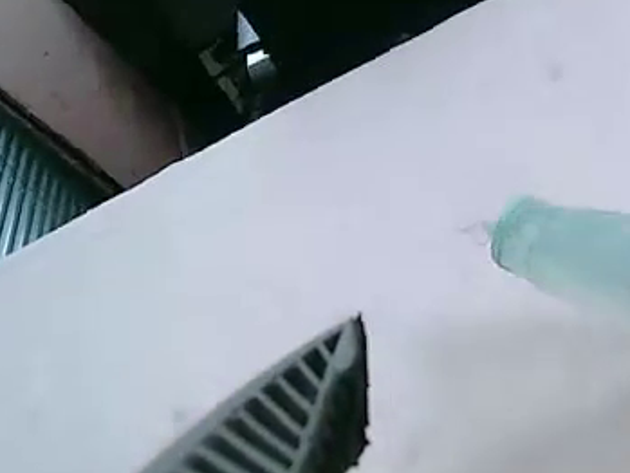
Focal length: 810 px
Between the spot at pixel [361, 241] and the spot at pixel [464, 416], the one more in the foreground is the spot at pixel [464, 416].
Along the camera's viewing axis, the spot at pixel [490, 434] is 31 centimeters out.
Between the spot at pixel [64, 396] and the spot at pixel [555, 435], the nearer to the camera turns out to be the spot at pixel [555, 435].
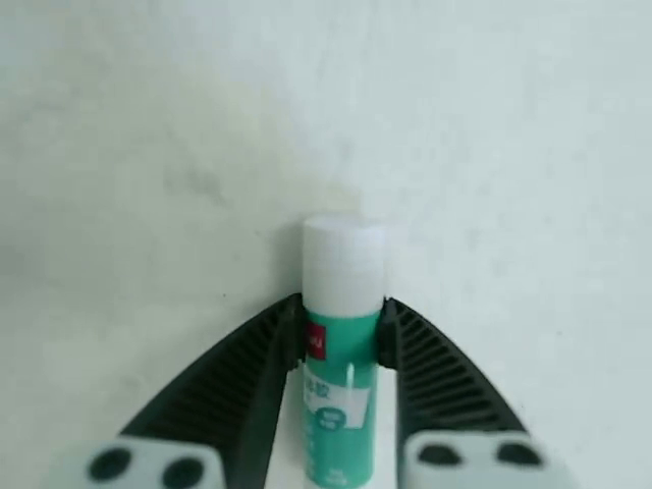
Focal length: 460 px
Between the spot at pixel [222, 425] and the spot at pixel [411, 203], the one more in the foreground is the spot at pixel [222, 425].
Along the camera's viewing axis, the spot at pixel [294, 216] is 12 centimeters out.
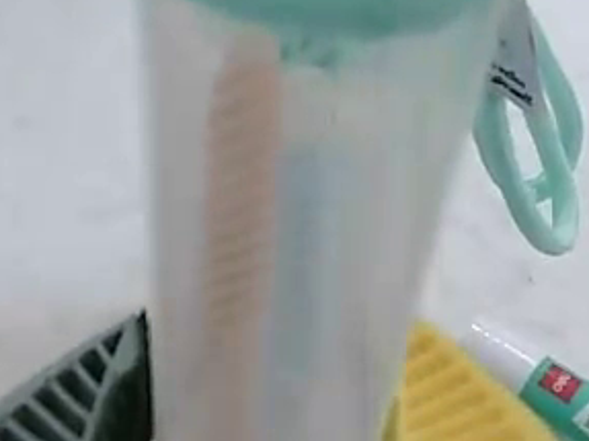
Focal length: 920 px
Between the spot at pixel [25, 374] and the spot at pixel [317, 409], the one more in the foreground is the spot at pixel [317, 409].
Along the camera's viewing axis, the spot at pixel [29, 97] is 35 centimeters out.
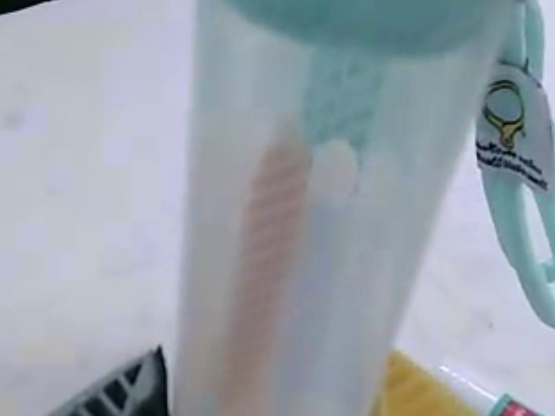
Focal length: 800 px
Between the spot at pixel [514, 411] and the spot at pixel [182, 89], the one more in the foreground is the spot at pixel [514, 411].
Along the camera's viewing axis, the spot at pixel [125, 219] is 33 centimeters out.
